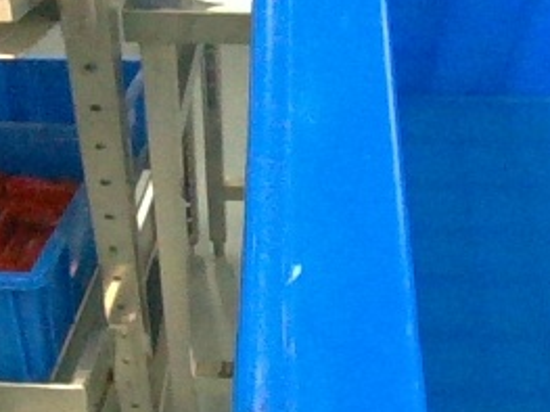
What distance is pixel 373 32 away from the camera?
4.84 inches

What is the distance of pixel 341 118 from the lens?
11.2cm

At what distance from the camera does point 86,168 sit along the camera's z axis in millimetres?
1021

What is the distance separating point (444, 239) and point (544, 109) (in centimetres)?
6.1

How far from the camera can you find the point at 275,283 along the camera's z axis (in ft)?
0.357

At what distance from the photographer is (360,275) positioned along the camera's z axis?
9.6 centimetres

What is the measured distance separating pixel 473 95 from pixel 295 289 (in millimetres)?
217

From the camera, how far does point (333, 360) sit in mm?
89

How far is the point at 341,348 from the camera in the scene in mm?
90

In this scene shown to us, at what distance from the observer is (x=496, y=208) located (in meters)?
0.289

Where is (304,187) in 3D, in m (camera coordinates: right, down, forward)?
(0.004, -0.002, 0.106)

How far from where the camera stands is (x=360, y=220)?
10.1cm

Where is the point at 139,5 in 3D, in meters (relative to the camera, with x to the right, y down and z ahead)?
(-0.156, -0.229, 1.011)

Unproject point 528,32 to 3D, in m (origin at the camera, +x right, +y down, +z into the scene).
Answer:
(0.084, -0.057, 0.289)

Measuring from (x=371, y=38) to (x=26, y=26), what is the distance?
80.9 centimetres
